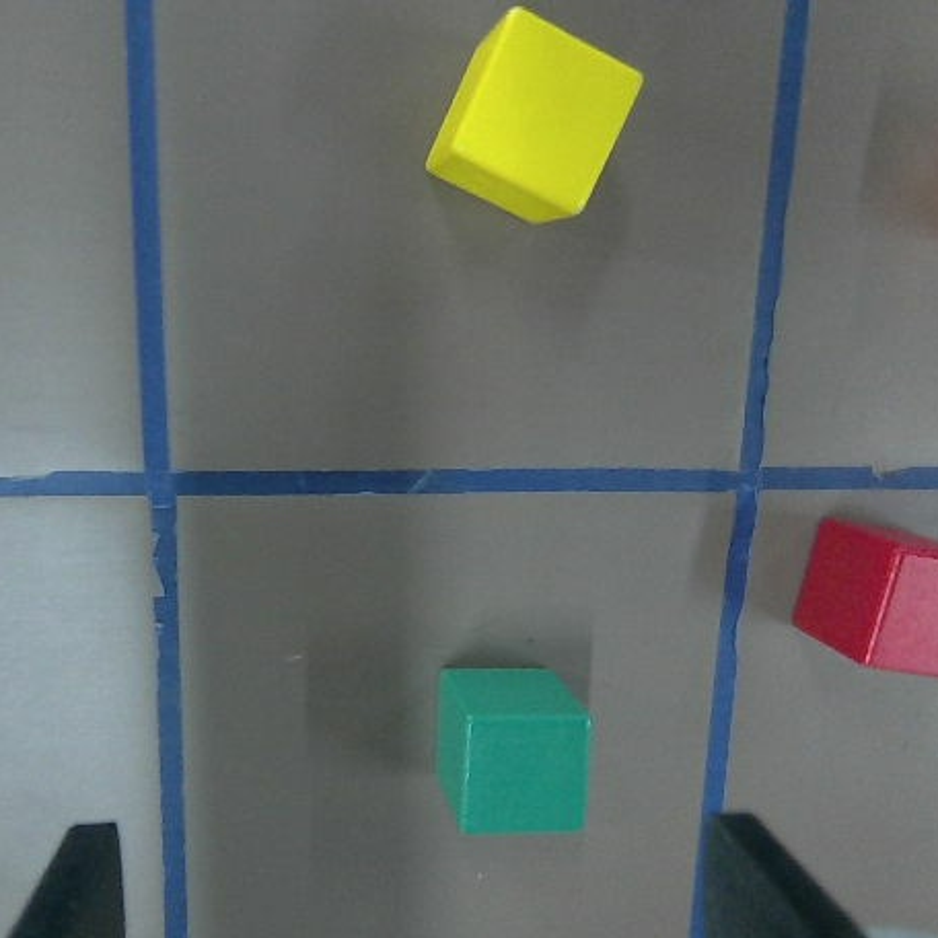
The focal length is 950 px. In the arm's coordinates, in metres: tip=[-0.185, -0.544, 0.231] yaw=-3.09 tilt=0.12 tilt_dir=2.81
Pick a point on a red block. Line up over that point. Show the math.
Red block: pixel (889, 597)
Going straight down, the gripper lands at: (304, 553)
Gap right in the picture ≈ 0.218 m
Gap up in the picture ≈ -0.016 m
Picture right, in the arm's axes = (cos(yaw), sin(yaw)) = (cos(-3.09), sin(-3.09)) = (-0.999, -0.052)
Picture up, in the arm's axes = (-sin(yaw), cos(yaw)) = (0.052, -0.999)
Move = gap right × picture right + gap up × picture up = 0.218 × (-0.999, -0.052) + (-0.016) × (0.052, -0.999) = (-0.219, 0.005) m
Target = tip + move = (-0.185, -0.544) + (-0.219, 0.005) = (-0.404, -0.539) m
Distance to move = √((-0.219)² + 0.005²) = 0.219 m
Already lined up (within 0.02 m)? 0.219 ≥ 0.02, so no
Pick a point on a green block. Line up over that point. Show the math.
Green block: pixel (515, 731)
Going straight down, the gripper lands at: (304, 553)
Gap right in the picture ≈ 0.073 m
Gap up in the picture ≈ -0.061 m
Picture right, in the arm's axes = (cos(yaw), sin(yaw)) = (cos(-3.09), sin(-3.09)) = (-0.999, -0.052)
Picture up, in the arm's axes = (-sin(yaw), cos(yaw)) = (0.052, -0.999)
Move = gap right × picture right + gap up × picture up = 0.073 × (-0.999, -0.052) + (-0.061) × (0.052, -0.999) = (-0.076, 0.057) m
Target = tip + move = (-0.185, -0.544) + (-0.076, 0.057) = (-0.261, -0.487) m
Distance to move = √((-0.076)² + 0.057²) = 0.095 m
Already lined up (within 0.02 m)? 0.095 ≥ 0.02, so no
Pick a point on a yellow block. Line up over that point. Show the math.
Yellow block: pixel (542, 103)
Going straight down, the gripper lands at: (304, 553)
Gap right in the picture ≈ 0.076 m
Gap up in the picture ≈ 0.158 m
Picture right, in the arm's axes = (cos(yaw), sin(yaw)) = (cos(-3.09), sin(-3.09)) = (-0.999, -0.052)
Picture up, in the arm's axes = (-sin(yaw), cos(yaw)) = (0.052, -0.999)
Move = gap right × picture right + gap up × picture up = 0.076 × (-0.999, -0.052) + 0.158 × (0.052, -0.999) = (-0.068, -0.162) m
Target = tip + move = (-0.185, -0.544) + (-0.068, -0.162) = (-0.253, -0.706) m
Distance to move = √((-0.068)² + (-0.162)²) = 0.176 m
Already lined up (within 0.02 m)? 0.176 ≥ 0.02, so no
